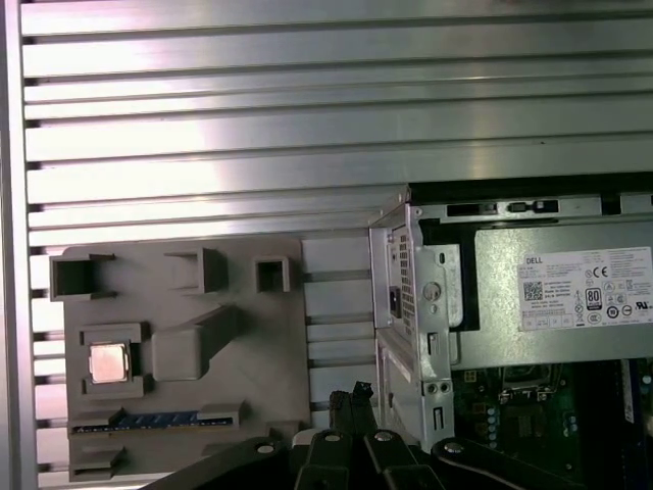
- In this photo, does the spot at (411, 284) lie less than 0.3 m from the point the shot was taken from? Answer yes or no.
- Yes.
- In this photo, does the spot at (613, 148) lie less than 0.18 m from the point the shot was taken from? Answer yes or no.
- No.
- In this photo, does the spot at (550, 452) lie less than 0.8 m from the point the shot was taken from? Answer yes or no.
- Yes.
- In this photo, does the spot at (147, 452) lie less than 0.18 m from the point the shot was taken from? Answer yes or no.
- No.
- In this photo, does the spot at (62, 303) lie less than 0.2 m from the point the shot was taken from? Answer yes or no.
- No.
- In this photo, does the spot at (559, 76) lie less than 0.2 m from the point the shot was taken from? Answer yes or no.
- No.
